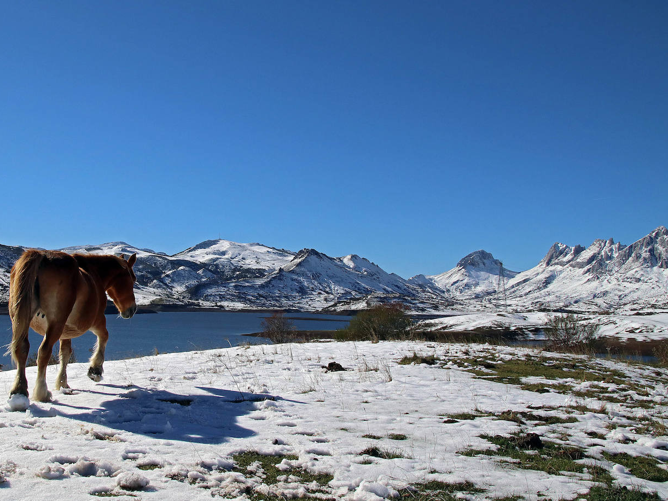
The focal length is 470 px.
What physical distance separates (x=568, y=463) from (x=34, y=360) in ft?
66.8

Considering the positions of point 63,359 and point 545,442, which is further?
point 63,359

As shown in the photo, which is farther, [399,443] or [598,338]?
[598,338]

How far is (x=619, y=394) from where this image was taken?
30.5ft

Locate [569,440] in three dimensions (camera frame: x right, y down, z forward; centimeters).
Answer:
(291, 235, 587)

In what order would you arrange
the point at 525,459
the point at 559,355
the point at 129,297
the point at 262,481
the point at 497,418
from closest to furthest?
1. the point at 262,481
2. the point at 525,459
3. the point at 497,418
4. the point at 129,297
5. the point at 559,355

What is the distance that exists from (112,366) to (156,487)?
27.6 feet

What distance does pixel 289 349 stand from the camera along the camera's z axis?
560 inches

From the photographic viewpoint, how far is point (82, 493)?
11.5ft

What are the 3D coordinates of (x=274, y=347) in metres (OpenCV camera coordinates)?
(-2.00, 3.28, 15.63)

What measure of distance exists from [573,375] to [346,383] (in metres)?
5.81

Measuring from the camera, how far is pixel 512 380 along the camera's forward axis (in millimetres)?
10374

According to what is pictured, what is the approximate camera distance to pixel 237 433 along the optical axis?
5624mm

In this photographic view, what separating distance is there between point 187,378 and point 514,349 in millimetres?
12359

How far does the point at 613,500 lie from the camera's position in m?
4.06

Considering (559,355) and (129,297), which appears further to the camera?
(559,355)

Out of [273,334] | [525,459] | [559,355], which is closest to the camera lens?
[525,459]

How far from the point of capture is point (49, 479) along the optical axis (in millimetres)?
3717

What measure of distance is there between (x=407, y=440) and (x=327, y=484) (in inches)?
71.3

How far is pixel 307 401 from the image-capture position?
7620mm

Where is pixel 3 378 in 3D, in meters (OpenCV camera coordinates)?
(-6.42, 2.49, 8.83)

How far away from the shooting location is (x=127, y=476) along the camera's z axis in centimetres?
376

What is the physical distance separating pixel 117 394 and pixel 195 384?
1570mm
